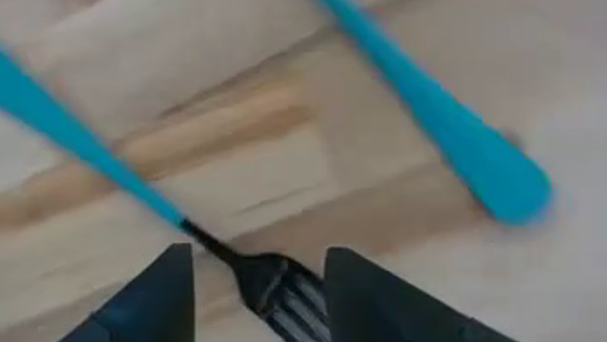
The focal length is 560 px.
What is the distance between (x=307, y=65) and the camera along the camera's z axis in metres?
0.174

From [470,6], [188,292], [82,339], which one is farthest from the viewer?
[470,6]

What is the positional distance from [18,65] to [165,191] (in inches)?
2.62

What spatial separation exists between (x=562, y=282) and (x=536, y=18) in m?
0.076

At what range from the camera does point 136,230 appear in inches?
7.03

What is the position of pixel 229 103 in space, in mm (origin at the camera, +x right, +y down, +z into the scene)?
(-24, -21, 175)

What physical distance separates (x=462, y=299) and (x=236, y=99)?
0.091 m

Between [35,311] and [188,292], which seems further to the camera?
[35,311]

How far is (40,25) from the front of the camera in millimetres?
176

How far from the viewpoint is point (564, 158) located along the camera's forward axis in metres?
0.174

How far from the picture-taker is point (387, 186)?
17.6 cm

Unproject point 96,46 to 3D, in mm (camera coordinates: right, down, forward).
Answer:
(-68, -41, 176)

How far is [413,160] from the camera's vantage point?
0.175m

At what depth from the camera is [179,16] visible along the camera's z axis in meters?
0.174

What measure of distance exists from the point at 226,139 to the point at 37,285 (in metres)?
0.083

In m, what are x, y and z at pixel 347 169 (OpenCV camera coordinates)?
(0.012, 0.000, 0.176)

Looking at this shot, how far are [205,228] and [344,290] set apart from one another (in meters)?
0.092

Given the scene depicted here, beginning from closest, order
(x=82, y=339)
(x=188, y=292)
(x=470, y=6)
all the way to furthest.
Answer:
(x=82, y=339), (x=188, y=292), (x=470, y=6)

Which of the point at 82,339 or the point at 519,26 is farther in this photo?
the point at 519,26

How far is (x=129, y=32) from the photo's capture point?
0.175 m

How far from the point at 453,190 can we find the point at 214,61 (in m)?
0.082

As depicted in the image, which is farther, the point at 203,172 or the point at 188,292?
the point at 203,172

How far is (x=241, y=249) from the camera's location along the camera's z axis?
0.584 feet
